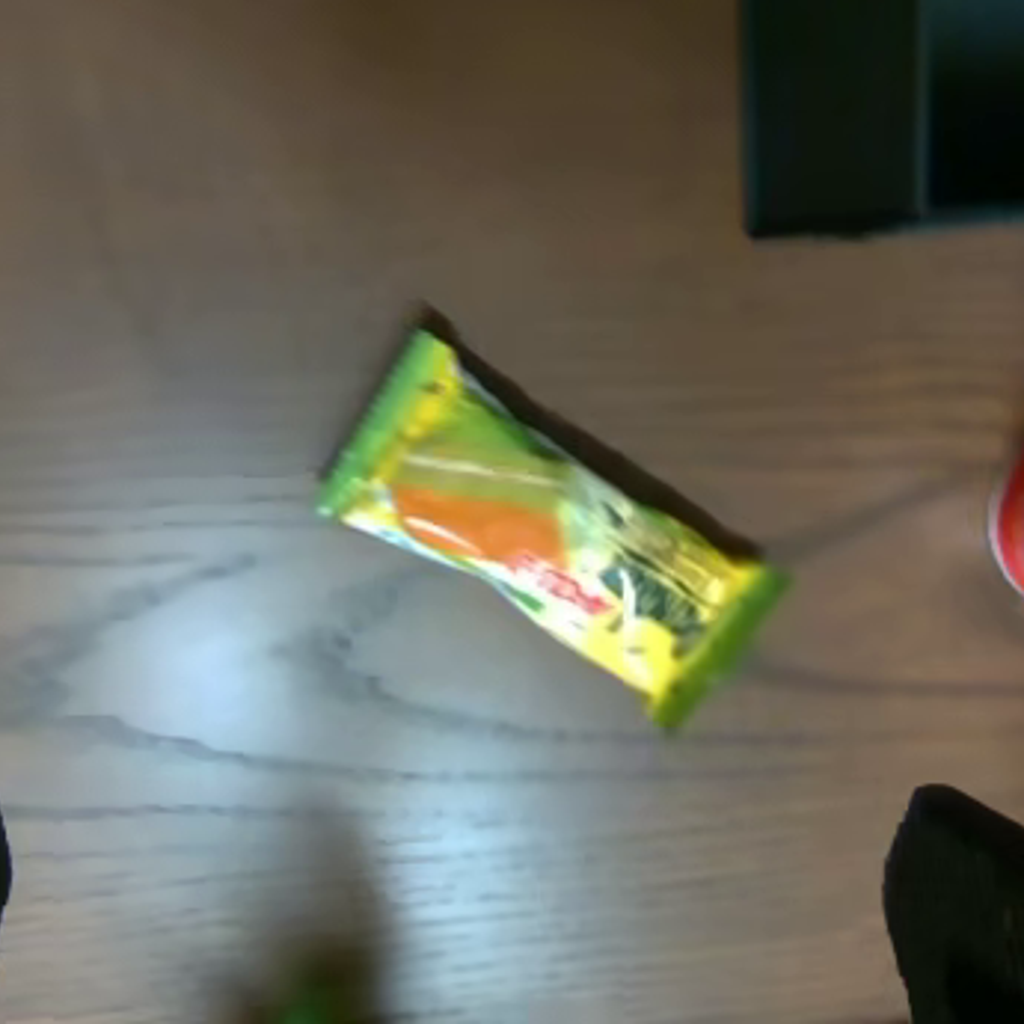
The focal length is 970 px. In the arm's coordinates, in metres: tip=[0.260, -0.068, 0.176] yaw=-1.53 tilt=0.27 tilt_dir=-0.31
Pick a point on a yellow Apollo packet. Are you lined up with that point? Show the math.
Yellow Apollo packet: pixel (455, 485)
Where the gripper would land: (376, 490)
Error right in the picture: about 0.021 m
Error up in the picture: about 0.001 m
Picture right, in the arm's axes = (cos(yaw), sin(yaw)) = (cos(-1.53), sin(-1.53)) = (0.041, -0.999)
Picture up, in the arm's axes = (-sin(yaw), cos(yaw)) = (0.999, 0.041)
Move = error right * picture right + error up * picture up = 0.021 * (0.041, -0.999) + 0.001 * (0.999, 0.041) = (0.002, -0.021) m
Goal = tip + move = (0.260, -0.068) + (0.002, -0.021) = (0.262, -0.089) m
Distance to move = sqrt(0.002^2 + (-0.021)^2) = 0.021 m
Lined up (within 0.02 m)? 0.021 >= 0.02, so no
